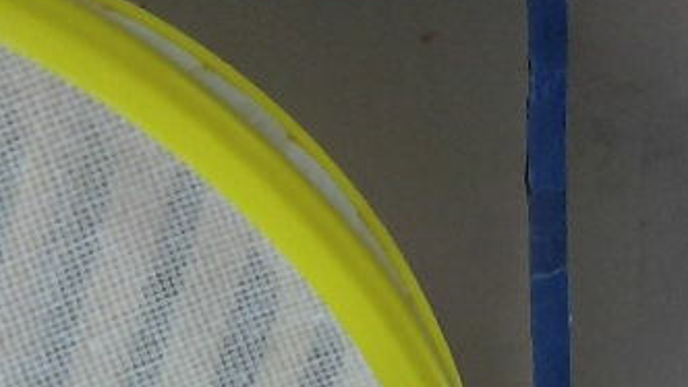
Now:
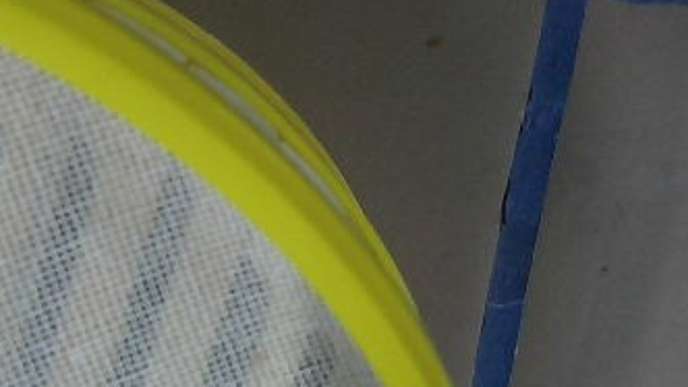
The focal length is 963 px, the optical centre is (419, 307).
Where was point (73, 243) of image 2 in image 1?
[91, 237]
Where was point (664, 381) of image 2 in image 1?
out of view
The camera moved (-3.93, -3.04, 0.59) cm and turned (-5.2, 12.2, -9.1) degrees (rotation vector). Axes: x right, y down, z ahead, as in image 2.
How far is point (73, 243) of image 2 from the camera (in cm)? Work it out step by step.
Same point in image 1: (91, 237)
Lens distortion: small
With the camera's turn undone = (91, 237) rotated by (5.2, -12.2, 9.1) degrees = (-141, 61)
Disparity in x = -141 - 73 = -214 px
Pixels from centre = -141 - 419 = -560 px
Depth = (focal length * move right - pixels from centre * move ahead) / disparity = (963 * (-3.93) - (-560) * 0.59) / (-214) = (-3784.59 - (-330.4)) / (-214) = -3454.19 / (-214) = 16.1 cm
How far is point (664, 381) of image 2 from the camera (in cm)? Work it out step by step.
Same point in image 1: out of view, so can't triangulate
Estimated depth ~ 26.7 cm
